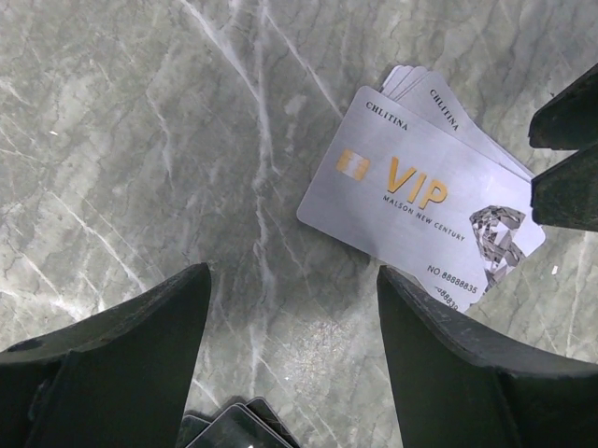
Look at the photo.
What margin of depth does the surface at (x=485, y=308) have over the surface at (x=576, y=113)? (Unit: cm) Answer in JSON.
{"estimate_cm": 5.1}
i need the depth for the surface at (x=369, y=348)
(Unit: cm) Answer in JSON.
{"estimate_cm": 17.1}
Is the distance from the camera to the surface at (x=27, y=308) greater than the distance to the surface at (x=134, y=403)? Answer in JSON.
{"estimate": true}
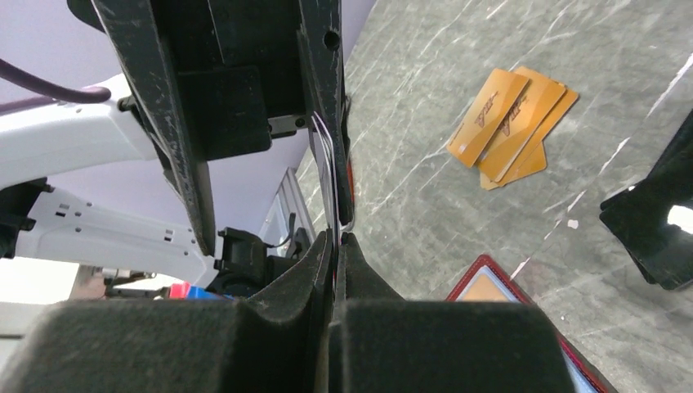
What margin of depth does the surface at (x=487, y=83) have over the surface at (x=203, y=19)? (Unit: cm) Answer in JSON.
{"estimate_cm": 16.9}
i need the depth for the surface at (x=45, y=207)
(Unit: cm) Answer in JSON.
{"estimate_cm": 35.7}
Is the distance from the camera to the surface at (x=628, y=106) greater than the distance to the surface at (x=79, y=227)? Answer in JSON.
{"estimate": false}
